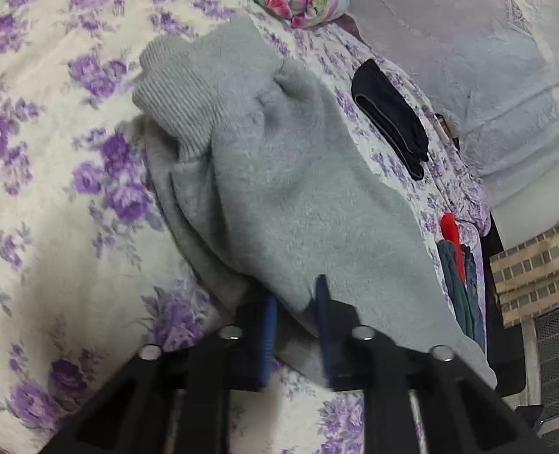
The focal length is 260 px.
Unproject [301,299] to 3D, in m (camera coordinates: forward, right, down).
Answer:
(0.105, 0.009, 0.030)

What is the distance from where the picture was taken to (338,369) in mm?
66

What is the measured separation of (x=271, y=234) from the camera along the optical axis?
0.359 ft

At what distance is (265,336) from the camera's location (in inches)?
3.12

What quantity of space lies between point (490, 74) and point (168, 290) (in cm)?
101.2

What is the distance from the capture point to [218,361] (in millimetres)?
65

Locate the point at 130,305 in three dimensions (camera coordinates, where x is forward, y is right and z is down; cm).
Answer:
(9.3, -6.3, 3.3)

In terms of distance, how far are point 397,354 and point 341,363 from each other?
0.055 ft

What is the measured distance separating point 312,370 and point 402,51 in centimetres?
89.6

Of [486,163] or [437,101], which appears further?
[486,163]

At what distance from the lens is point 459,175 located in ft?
2.648

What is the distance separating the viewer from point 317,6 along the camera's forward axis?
0.328 meters

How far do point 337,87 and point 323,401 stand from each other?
46.5cm

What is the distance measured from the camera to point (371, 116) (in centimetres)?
48.3

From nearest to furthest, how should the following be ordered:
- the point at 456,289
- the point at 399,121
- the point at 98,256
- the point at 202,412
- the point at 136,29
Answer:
the point at 202,412
the point at 98,256
the point at 136,29
the point at 456,289
the point at 399,121

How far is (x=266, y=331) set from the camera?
0.082 meters

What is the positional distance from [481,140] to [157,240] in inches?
41.88

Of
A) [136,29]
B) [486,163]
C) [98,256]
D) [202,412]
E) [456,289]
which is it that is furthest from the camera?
[486,163]

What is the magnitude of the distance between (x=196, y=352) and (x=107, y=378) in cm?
4.9

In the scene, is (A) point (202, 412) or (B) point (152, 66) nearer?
(A) point (202, 412)

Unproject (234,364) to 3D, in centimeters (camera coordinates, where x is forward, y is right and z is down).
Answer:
(6.8, -1.4, 4.0)

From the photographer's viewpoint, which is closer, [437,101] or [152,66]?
[152,66]

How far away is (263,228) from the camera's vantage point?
0.107m
